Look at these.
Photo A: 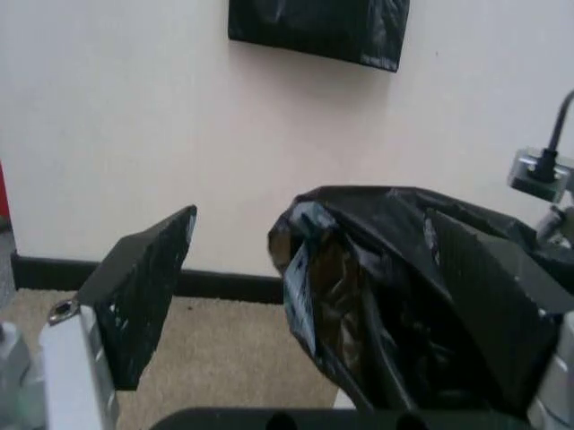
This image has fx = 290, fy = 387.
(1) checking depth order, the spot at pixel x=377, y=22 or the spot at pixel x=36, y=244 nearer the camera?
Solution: the spot at pixel x=377, y=22
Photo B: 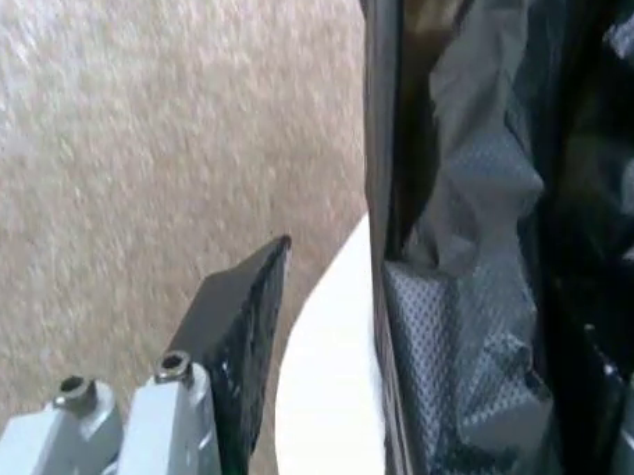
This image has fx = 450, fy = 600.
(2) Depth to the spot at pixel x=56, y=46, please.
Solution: 32.5 centimeters
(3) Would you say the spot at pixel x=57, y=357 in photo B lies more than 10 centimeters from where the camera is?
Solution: yes
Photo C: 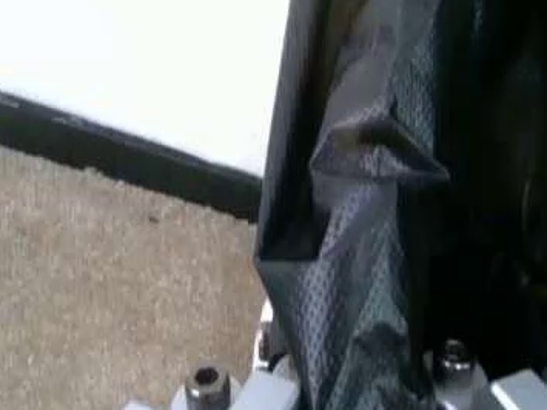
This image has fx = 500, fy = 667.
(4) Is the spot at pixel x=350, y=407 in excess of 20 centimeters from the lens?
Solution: no
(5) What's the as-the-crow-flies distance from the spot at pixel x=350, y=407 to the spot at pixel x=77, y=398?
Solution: 40.6 centimeters
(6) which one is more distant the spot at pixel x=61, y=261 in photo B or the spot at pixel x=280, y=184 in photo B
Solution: the spot at pixel x=280, y=184 in photo B
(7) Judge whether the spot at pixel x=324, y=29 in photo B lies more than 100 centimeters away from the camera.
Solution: no
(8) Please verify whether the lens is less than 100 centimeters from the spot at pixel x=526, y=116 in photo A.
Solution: yes
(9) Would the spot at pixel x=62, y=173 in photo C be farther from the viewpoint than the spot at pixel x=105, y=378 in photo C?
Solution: yes
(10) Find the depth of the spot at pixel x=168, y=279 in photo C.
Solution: 51.6 centimeters
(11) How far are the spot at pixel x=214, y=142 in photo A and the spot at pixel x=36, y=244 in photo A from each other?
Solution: 39.0 centimeters
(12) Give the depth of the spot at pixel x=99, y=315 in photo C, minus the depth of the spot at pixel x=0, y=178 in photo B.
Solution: 18.1 centimeters
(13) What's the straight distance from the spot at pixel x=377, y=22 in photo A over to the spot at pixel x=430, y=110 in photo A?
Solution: 18.8 centimeters
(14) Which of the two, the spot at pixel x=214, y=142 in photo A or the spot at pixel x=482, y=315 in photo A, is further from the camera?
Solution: the spot at pixel x=214, y=142 in photo A
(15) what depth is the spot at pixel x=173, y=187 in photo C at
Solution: 55.9 centimeters
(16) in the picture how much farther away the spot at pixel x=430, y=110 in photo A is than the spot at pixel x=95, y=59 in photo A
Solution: 9.1 centimeters
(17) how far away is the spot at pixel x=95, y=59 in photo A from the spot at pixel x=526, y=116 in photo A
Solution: 82.6 centimeters
